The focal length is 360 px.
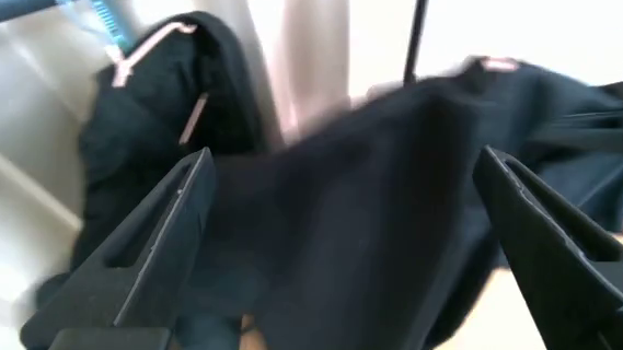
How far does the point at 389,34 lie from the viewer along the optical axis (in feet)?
2.343

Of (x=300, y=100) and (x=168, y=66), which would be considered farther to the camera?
(x=300, y=100)

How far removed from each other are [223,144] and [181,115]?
0.068 metres

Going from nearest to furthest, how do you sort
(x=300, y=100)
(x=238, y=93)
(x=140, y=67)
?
(x=140, y=67), (x=238, y=93), (x=300, y=100)

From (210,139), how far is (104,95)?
169 millimetres

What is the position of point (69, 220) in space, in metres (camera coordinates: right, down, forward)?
(-0.445, 0.084, 0.664)

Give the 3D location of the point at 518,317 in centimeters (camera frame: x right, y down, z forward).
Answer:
(71.0, 49.0, 119.5)

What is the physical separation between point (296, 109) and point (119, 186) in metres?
0.465

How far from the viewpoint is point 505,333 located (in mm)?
1173

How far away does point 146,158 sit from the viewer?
0.333 meters

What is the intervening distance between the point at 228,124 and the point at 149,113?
13.1 centimetres

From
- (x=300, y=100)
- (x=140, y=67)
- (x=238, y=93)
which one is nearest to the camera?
(x=140, y=67)

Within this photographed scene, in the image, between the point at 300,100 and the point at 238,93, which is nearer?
the point at 238,93

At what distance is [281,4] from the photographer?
1.816 ft

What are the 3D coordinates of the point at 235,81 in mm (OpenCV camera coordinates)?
(-95, -119, 453)

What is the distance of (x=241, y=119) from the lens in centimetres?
45.4

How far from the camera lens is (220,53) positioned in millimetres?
421

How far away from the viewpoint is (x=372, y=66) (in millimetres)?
777

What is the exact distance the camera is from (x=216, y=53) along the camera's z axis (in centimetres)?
42.3

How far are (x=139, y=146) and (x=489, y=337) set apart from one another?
4.158 feet

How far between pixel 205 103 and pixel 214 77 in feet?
0.113

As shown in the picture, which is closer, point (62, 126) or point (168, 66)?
point (168, 66)

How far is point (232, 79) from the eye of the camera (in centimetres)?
44.4
